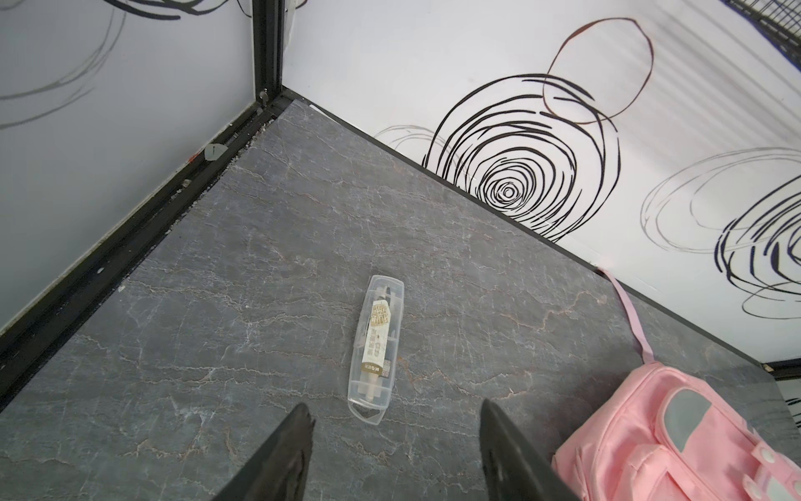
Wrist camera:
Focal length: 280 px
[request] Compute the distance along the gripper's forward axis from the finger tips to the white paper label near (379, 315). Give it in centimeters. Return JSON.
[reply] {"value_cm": 17.9}
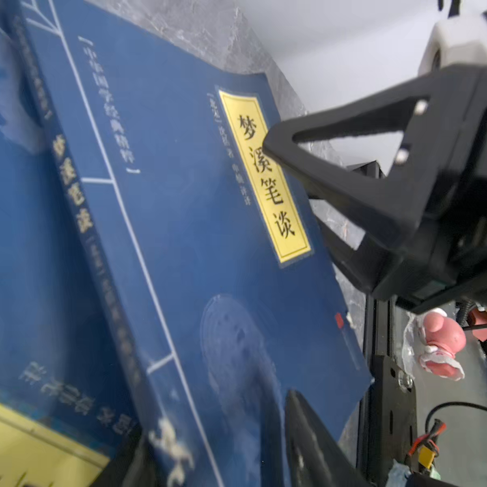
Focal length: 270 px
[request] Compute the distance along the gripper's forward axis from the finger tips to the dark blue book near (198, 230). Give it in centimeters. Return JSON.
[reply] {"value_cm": 3.3}
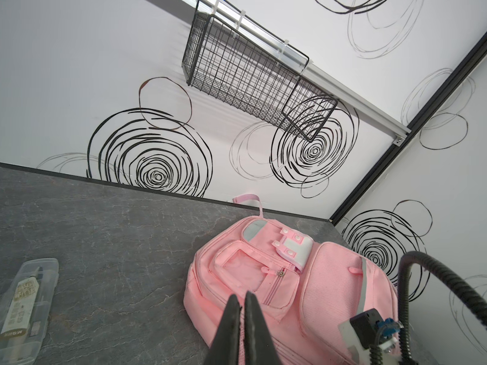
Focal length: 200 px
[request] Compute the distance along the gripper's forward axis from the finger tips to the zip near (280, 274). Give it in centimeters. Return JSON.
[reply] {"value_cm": 21.6}
